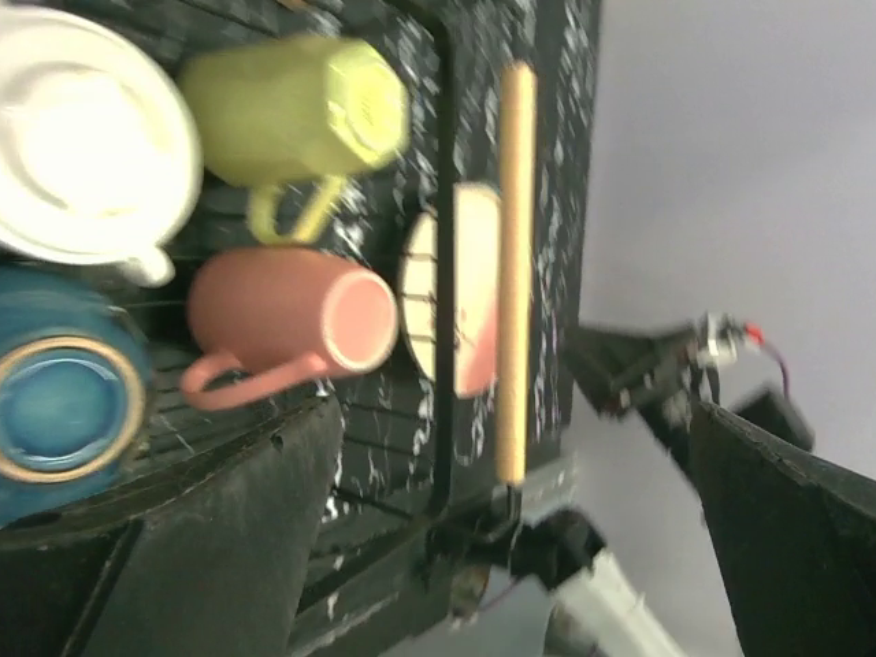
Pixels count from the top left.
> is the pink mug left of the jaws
Yes
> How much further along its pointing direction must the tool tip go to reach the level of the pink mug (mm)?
132 mm
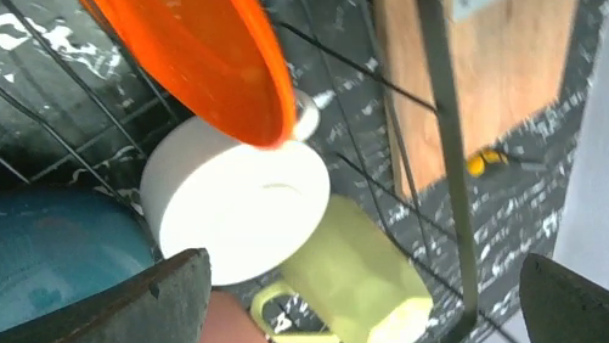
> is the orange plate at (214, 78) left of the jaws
Yes
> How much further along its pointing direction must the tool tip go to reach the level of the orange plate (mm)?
103 mm
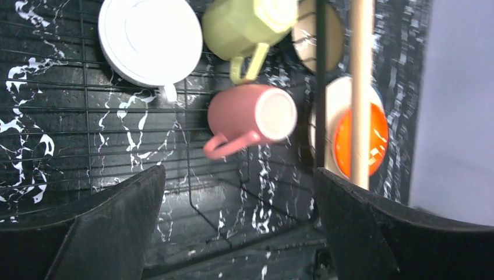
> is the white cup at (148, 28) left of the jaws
Yes
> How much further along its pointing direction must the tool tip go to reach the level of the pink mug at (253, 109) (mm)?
119 mm
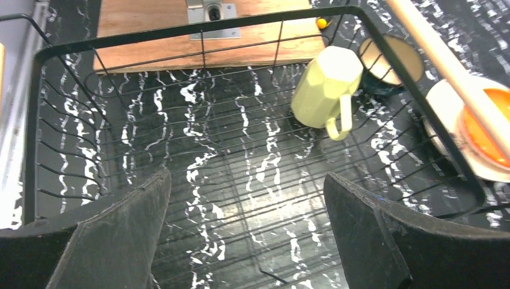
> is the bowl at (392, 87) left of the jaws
No
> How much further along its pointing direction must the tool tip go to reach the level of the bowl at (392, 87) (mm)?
284 mm
